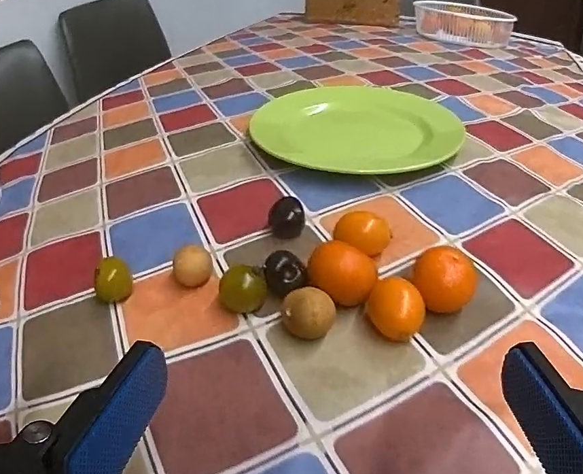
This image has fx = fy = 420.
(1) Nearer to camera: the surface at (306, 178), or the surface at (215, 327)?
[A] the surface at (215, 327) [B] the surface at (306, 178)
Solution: [A]
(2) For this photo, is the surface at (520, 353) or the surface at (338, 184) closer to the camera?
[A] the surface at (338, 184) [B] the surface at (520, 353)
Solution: [B]
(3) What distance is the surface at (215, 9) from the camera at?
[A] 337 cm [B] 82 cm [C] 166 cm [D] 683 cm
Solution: [C]
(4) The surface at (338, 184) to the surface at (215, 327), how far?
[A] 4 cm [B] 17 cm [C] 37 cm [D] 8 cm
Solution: [B]
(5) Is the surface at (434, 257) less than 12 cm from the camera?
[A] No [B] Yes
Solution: [A]
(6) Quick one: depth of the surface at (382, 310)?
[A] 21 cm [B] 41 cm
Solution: [A]
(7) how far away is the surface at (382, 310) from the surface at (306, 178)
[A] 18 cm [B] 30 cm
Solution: [A]
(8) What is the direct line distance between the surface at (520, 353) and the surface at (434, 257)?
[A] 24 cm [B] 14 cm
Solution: [B]
